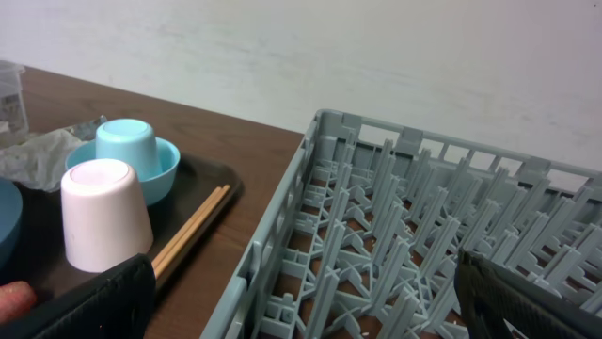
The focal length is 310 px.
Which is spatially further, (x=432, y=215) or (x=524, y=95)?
(x=524, y=95)

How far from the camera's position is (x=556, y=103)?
19.58 inches

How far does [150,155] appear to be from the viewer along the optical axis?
1.107 feet

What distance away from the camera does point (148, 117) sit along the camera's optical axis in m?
0.577

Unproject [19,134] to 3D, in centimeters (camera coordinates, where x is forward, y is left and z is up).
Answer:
(43.9, 40.5, 4.9)

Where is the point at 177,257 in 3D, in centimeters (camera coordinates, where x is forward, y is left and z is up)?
(29.8, 11.9, -8.7)

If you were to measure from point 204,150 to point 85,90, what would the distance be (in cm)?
35.1

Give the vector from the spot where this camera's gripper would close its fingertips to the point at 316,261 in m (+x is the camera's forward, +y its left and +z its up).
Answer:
(0.218, -0.019, -0.060)

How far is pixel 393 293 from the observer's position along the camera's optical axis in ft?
0.946

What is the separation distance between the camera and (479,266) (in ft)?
0.268

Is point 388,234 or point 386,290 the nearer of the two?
point 386,290

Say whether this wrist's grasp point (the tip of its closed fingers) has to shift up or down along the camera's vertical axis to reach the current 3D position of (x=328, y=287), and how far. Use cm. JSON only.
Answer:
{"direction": "down", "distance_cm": 4.5}

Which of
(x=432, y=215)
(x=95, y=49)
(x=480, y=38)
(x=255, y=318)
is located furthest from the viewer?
(x=95, y=49)

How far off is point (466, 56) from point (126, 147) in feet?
1.697

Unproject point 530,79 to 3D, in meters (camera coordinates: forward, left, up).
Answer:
(0.492, -0.379, 0.144)

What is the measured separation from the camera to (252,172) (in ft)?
1.534

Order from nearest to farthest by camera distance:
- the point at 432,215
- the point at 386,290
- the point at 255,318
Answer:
the point at 255,318 < the point at 386,290 < the point at 432,215

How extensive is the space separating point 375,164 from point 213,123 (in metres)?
0.323

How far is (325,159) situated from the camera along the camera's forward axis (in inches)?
19.08

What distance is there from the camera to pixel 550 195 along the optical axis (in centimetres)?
44.6

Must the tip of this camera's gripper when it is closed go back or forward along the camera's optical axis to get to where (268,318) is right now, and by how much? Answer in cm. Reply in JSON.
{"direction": "forward", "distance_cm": 15.1}

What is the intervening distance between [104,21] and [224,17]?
26.8 centimetres

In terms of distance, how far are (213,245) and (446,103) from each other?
456 mm

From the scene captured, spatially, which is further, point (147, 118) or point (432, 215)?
point (147, 118)

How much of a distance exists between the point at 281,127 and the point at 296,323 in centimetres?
44.1

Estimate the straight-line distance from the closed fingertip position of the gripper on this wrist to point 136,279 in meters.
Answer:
0.047

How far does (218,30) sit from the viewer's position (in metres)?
0.577
